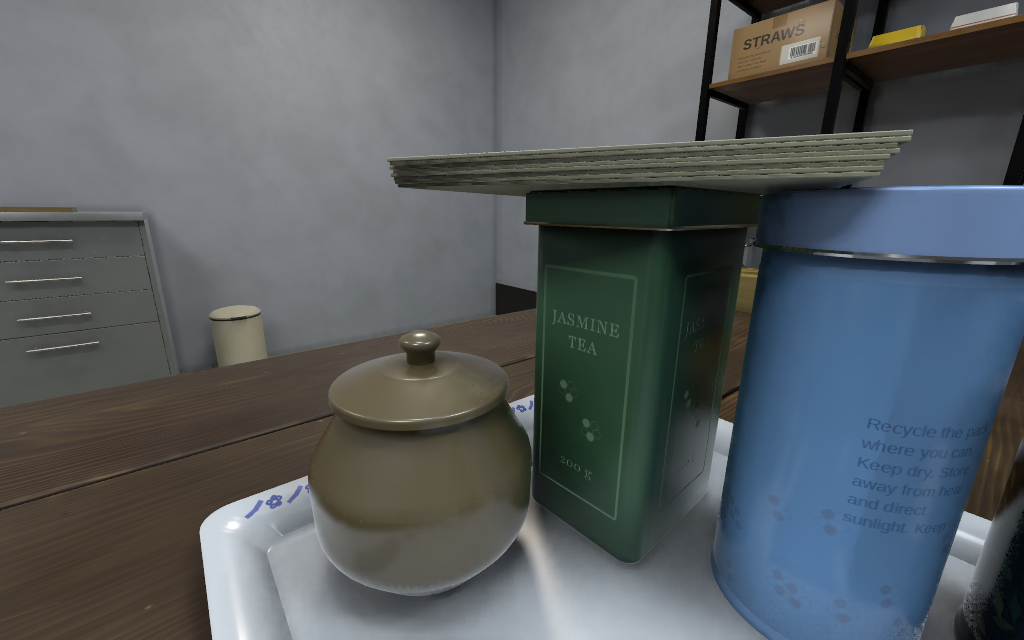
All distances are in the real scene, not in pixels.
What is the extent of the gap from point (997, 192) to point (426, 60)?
3.446 metres

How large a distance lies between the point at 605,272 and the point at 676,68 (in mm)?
2563

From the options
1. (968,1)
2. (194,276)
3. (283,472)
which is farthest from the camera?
(194,276)

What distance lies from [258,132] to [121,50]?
620 mm

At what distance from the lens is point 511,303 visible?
11.875 ft

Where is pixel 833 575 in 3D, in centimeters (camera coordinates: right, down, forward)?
(12.5, 10.0, 16.1)

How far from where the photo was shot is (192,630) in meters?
0.187

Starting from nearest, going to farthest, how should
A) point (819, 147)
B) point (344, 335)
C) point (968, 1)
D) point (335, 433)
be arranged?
1. point (819, 147)
2. point (335, 433)
3. point (968, 1)
4. point (344, 335)

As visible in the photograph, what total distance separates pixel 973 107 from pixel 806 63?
0.602 meters

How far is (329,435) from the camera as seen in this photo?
0.193 metres

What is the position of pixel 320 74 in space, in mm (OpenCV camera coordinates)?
(-1183, -1517, 2554)

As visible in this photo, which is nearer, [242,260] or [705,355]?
[705,355]

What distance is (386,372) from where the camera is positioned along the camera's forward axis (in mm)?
197

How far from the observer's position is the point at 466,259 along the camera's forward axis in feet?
11.503

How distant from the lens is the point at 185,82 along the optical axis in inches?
85.58

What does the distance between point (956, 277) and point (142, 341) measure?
246.0 cm

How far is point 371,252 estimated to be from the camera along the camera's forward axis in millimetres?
2980

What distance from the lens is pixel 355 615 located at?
19.1cm

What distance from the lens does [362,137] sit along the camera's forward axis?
278.3 cm

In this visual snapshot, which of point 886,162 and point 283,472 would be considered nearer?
point 283,472

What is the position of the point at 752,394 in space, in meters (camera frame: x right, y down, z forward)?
(0.106, 0.033, 0.181)

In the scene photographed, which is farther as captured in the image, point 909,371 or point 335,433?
point 335,433

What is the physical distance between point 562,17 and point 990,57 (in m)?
2.186
